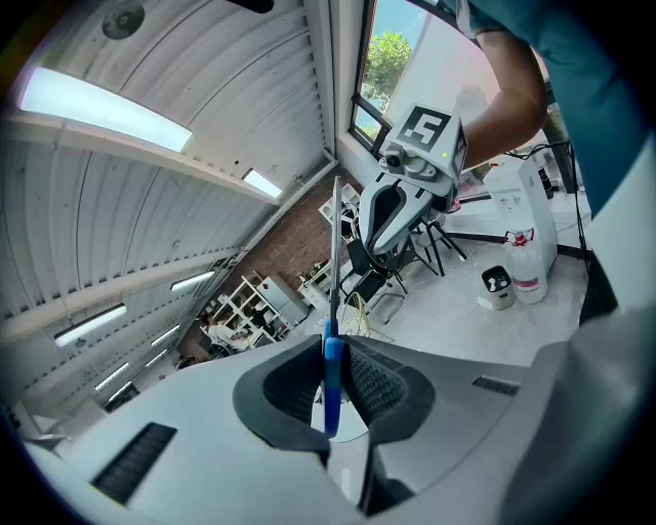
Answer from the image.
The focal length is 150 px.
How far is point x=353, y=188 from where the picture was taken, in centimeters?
648.5 centimeters

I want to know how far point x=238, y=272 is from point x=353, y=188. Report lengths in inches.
289.3 inches

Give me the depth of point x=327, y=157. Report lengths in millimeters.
6130 millimeters

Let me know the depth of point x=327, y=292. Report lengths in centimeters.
811.1 centimeters

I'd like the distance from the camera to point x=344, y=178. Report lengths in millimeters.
6726 millimeters

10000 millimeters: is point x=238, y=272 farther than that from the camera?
Nope

